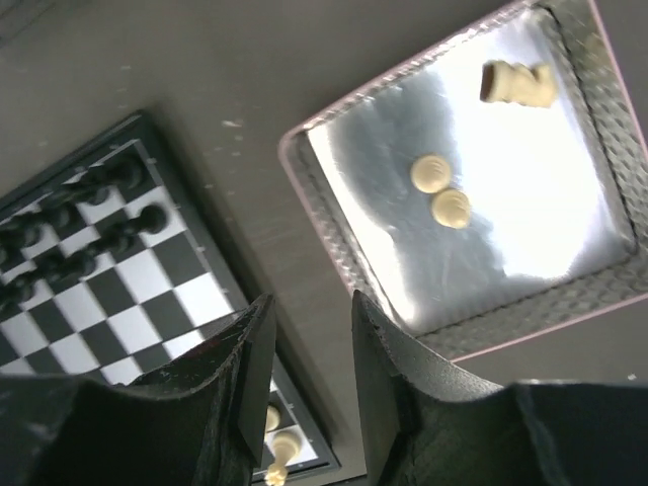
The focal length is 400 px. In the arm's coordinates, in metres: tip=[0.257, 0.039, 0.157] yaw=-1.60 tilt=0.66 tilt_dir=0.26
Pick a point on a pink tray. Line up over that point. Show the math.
Pink tray: pixel (527, 319)
Spot straight below the gripper: (358, 228)
Error right in the picture ≈ 0.112 m
Error up in the picture ≈ -0.049 m
Picture right, in the arm's axes = (cos(yaw), sin(yaw)) = (cos(-1.60), sin(-1.60)) = (-0.029, -1.000)
Picture up, in the arm's axes = (-sin(yaw), cos(yaw)) = (1.000, -0.029)
Move = error right × picture right + error up × picture up = 0.112 × (-0.029, -1.000) + (-0.049) × (1.000, -0.029) = (-0.052, -0.111) m
Target = tip + move = (0.257, 0.039) + (-0.052, -0.111) = (0.205, -0.072) m
Distance to move = √((-0.052)² + (-0.111)²) = 0.123 m
Already lined up (within 0.02 m)? 0.123 ≥ 0.02, so no
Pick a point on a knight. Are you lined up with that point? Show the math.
Knight: pixel (517, 84)
Spot straight below the gripper: (358, 228)
Error right in the picture ≈ 0.090 m
Error up in the picture ≈ 0.093 m
Picture right, in the arm's axes = (cos(yaw), sin(yaw)) = (cos(-1.60), sin(-1.60)) = (-0.029, -1.000)
Picture up, in the arm's axes = (-sin(yaw), cos(yaw)) = (1.000, -0.029)
Move = error right × picture right + error up × picture up = 0.090 × (-0.029, -1.000) + 0.093 × (1.000, -0.029) = (0.090, -0.093) m
Target = tip + move = (0.257, 0.039) + (0.090, -0.093) = (0.347, -0.054) m
Distance to move = √(0.090² + (-0.093)²) = 0.129 m
Lined up (within 0.02 m)? 0.129 ≥ 0.02, so no
